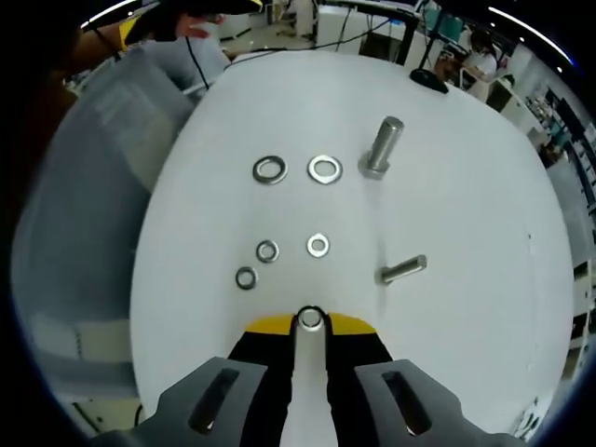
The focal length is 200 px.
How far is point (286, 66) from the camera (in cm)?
29.0
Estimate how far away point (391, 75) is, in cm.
30.0
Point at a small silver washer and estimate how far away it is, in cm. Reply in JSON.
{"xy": [321, 158], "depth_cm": 19.5}
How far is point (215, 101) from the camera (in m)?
0.243
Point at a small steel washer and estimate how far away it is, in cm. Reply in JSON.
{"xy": [272, 158], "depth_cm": 19.4}
